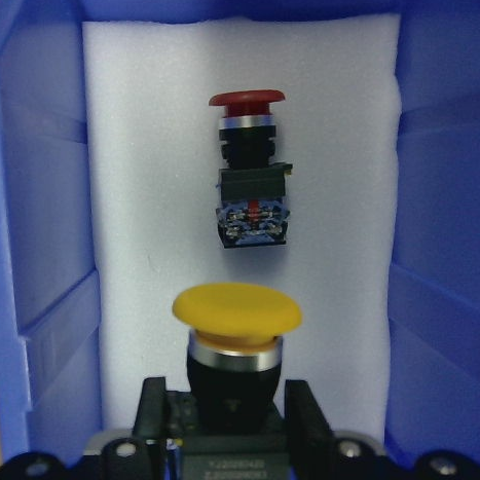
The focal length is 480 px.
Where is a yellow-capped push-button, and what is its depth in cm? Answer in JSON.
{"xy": [234, 315], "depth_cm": 14.0}
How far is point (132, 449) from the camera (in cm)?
11.2
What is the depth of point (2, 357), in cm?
17.4
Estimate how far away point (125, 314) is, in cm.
28.0
